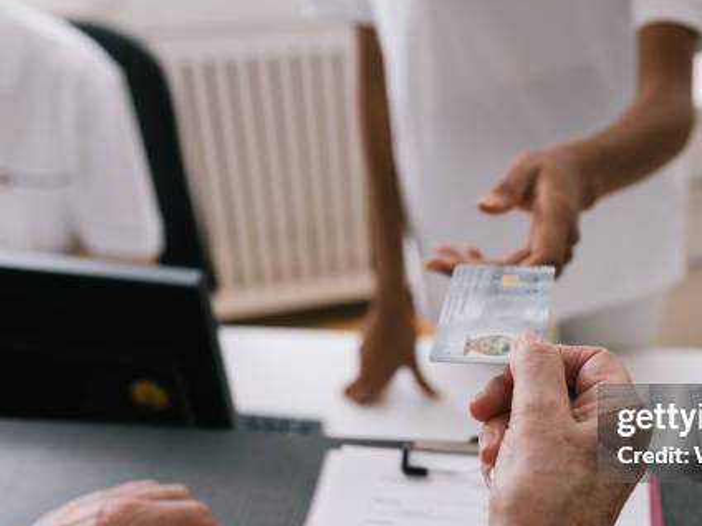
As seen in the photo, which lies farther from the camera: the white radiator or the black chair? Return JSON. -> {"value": "white radiator"}
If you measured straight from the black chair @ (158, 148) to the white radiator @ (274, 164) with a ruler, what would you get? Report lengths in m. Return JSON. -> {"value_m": 0.71}
